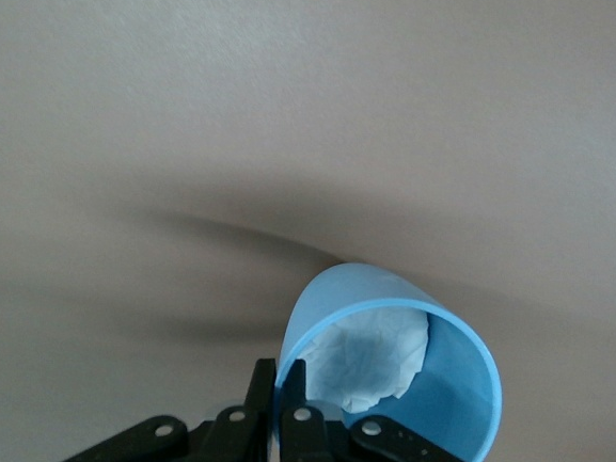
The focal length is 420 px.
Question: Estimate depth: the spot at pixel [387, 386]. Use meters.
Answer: Depth: 0.200m.

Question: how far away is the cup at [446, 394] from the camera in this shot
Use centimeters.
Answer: 18.2cm or so.

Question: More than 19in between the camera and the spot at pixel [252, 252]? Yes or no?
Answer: no

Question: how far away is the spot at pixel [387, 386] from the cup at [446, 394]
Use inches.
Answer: Just about 1.1in.

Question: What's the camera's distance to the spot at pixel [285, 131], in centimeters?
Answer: That's 22.0cm.

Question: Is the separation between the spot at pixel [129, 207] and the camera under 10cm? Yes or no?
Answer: no

